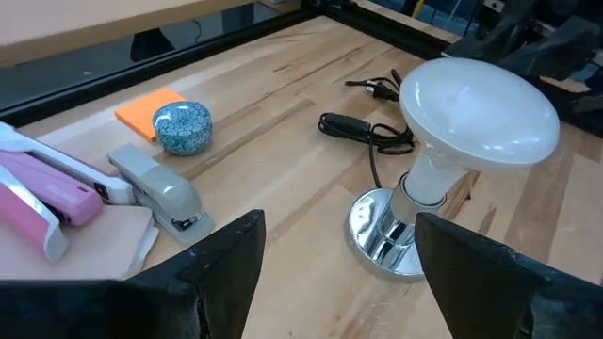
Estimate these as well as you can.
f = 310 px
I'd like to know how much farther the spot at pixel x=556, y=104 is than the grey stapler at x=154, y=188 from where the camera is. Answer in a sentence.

Seen from the camera, the spot at pixel x=556, y=104 lies further off than the grey stapler at x=154, y=188 by about 252 mm.

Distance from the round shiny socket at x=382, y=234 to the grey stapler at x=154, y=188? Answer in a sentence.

Measured point to point, the grey stapler at x=154, y=188 and the round shiny socket at x=382, y=234 are 207 mm apart.

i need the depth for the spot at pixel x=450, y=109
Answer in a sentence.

From the lens, the spot at pixel x=450, y=109 is about 177 mm away.

